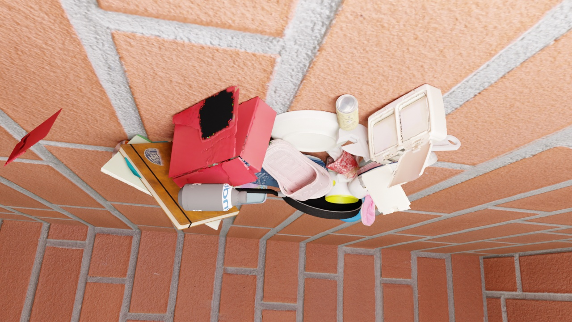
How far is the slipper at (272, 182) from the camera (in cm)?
95.6
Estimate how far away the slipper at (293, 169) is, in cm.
88.6
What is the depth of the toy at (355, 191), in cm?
94.8
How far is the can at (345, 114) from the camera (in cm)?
72.6
